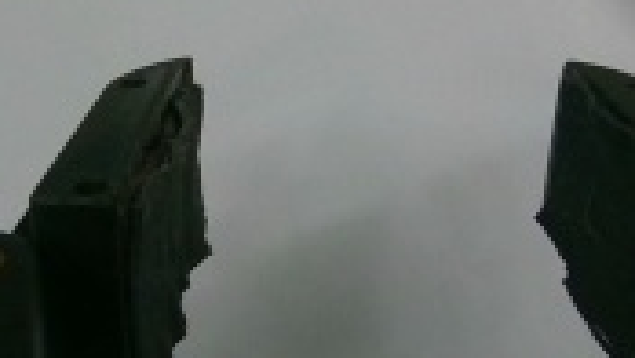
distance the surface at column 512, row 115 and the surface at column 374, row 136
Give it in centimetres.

3.1 cm

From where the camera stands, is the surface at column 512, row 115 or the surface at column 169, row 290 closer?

the surface at column 169, row 290

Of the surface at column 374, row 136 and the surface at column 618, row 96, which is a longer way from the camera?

the surface at column 374, row 136

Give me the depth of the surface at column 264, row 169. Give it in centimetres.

16.5 cm

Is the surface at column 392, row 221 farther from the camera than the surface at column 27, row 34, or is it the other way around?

the surface at column 27, row 34

